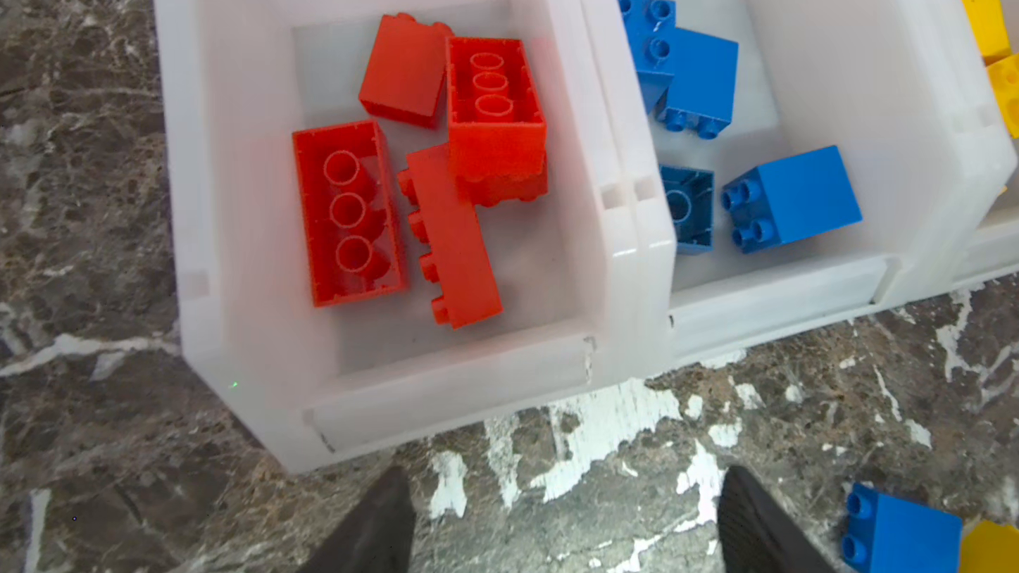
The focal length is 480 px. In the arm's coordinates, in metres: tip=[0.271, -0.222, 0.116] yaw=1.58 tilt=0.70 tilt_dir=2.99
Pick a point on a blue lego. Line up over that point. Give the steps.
Blue lego: at (789, 200)
Going straight down, the gripper lands at: (523, 413)
Error right in the picture ≈ 0.104 m
Error up in the picture ≈ 0.079 m
Picture right, in the arm's axes = (cos(yaw), sin(yaw)) = (cos(1.58), sin(1.58)) = (-0.009, 1.000)
Picture up, in the arm's axes = (-sin(yaw), cos(yaw)) = (-1.000, -0.009)
Move = error right * picture right + error up * picture up = 0.104 * (-0.009, 1.000) + 0.079 * (-1.000, -0.009) = (-0.080, 0.103) m
New position = tip + move = (0.271, -0.222) + (-0.080, 0.103) = (0.191, -0.119) m
Length of the move = sqrt((-0.080)^2 + 0.103^2) = 0.130 m
Lined up to begin with (within 0.02 m)? 0.130 >= 0.02, so no
